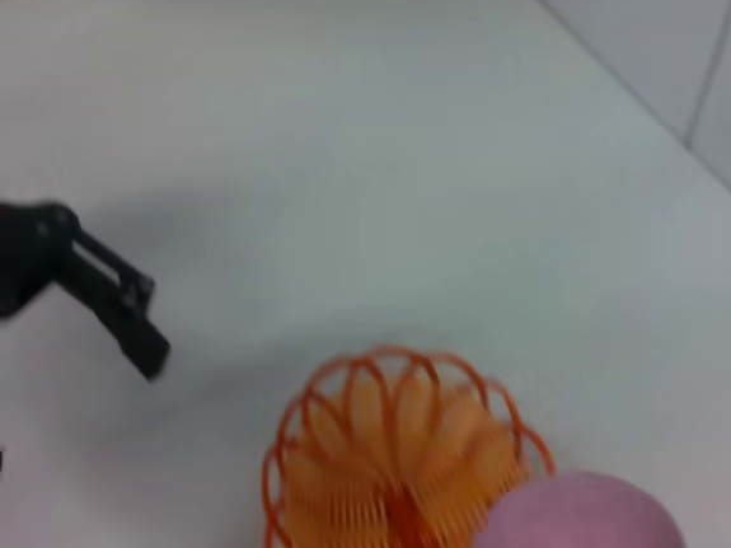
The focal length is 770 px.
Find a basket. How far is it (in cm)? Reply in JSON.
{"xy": [397, 459], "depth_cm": 36.3}
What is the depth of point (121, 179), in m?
0.50
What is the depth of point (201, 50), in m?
0.59
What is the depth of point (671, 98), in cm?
51.1
